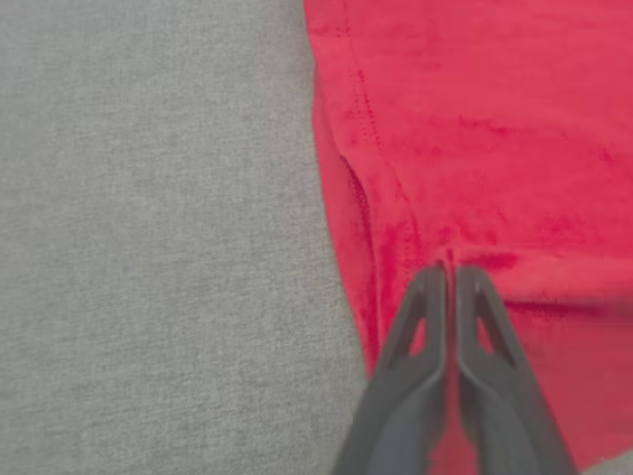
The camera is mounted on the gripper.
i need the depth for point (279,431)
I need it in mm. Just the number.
172
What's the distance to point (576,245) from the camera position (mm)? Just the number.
178
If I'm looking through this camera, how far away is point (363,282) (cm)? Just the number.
18.5
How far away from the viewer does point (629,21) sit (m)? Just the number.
0.230
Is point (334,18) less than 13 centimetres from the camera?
No.
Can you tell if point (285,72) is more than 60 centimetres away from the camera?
No.
